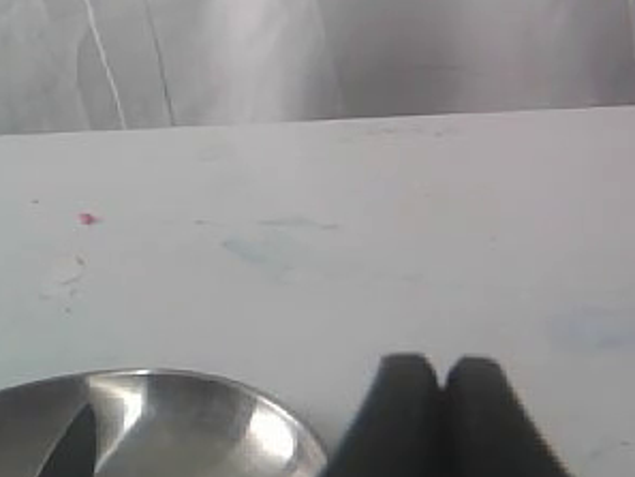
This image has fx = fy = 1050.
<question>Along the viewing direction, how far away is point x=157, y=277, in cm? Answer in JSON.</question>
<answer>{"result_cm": 61.0}</answer>
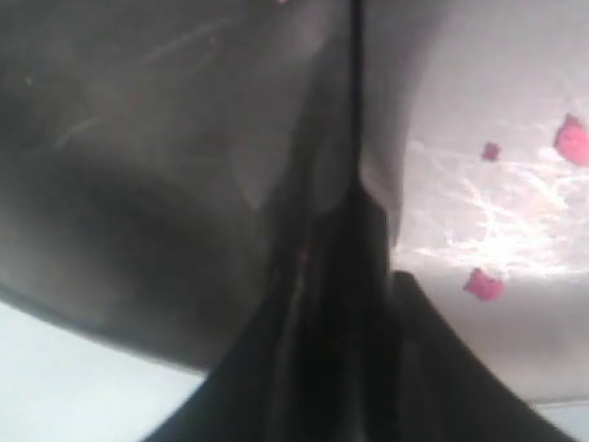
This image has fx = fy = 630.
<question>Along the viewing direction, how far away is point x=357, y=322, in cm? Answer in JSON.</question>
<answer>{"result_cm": 11.2}</answer>
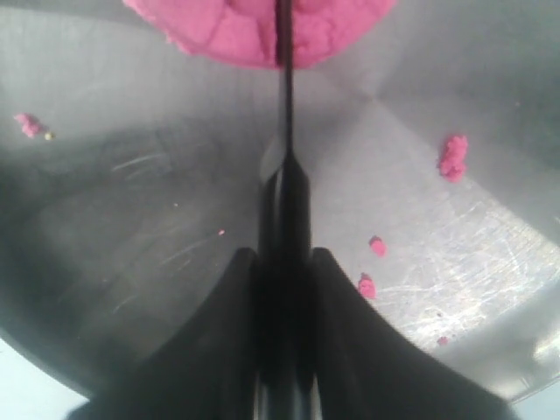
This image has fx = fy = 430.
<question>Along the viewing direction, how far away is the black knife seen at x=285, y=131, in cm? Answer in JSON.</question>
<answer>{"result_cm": 12.5}</answer>
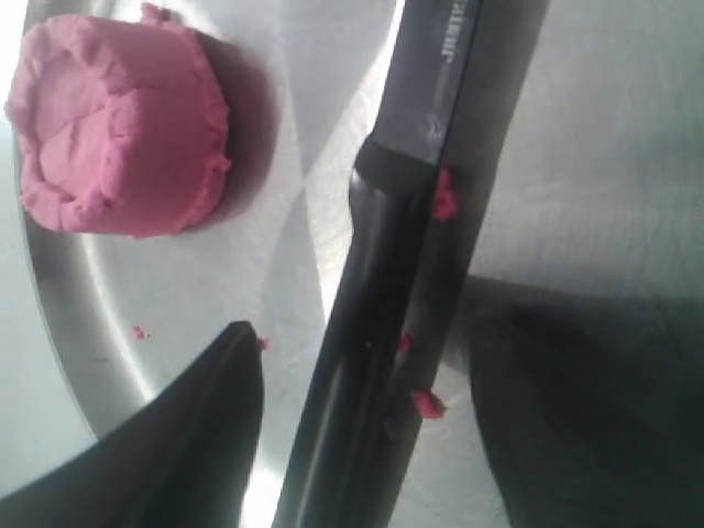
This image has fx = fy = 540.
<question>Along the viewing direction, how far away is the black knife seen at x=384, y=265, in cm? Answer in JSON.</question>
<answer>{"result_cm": 10.8}</answer>
